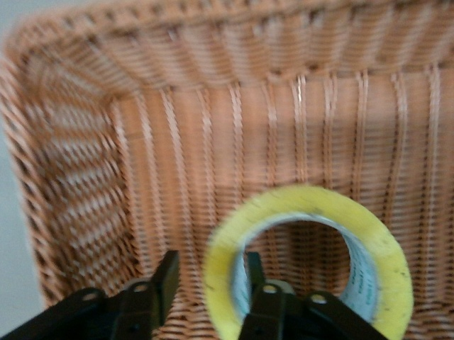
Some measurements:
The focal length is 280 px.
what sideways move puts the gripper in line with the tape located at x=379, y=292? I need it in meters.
right 0.095
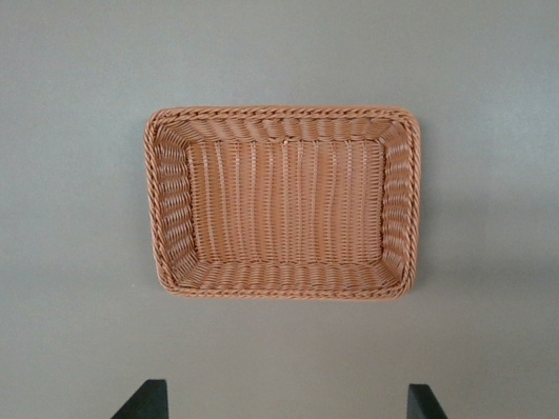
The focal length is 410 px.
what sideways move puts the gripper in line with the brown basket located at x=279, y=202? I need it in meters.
left 0.039
